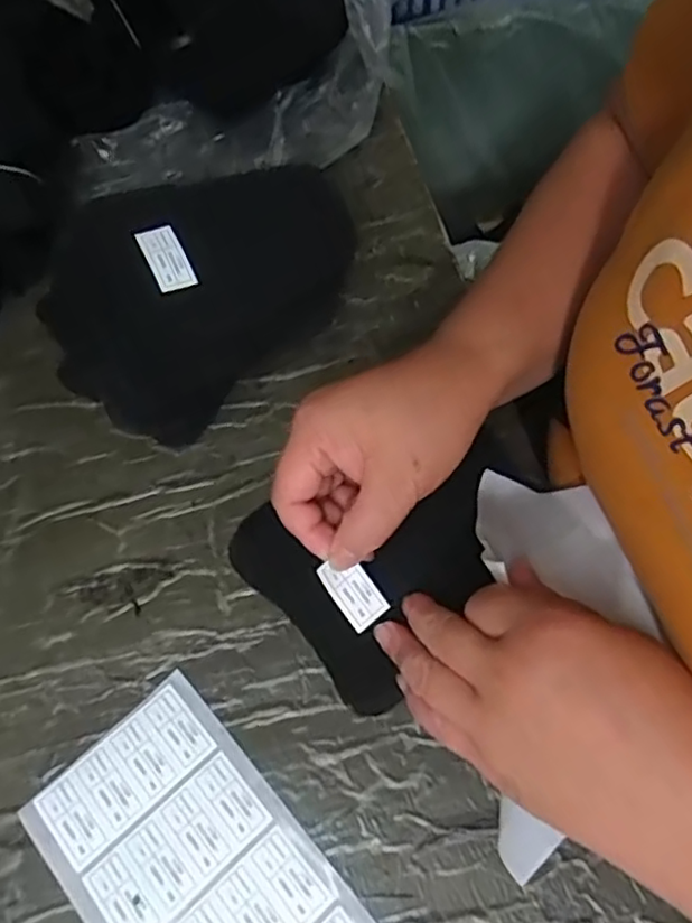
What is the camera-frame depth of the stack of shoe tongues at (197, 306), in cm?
42.3
